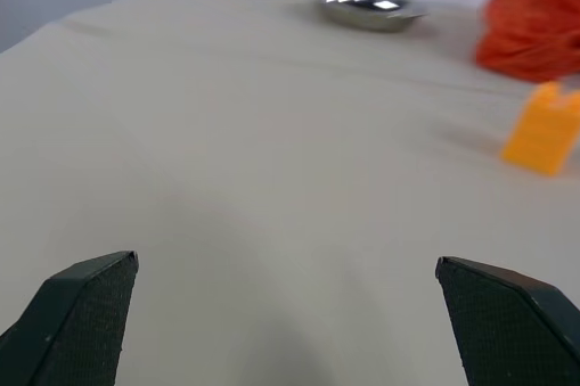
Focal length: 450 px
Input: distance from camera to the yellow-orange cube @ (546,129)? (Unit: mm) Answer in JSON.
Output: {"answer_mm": 252}
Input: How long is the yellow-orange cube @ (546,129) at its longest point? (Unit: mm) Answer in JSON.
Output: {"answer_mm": 49}
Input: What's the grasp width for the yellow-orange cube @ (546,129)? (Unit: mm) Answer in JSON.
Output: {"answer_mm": 33}
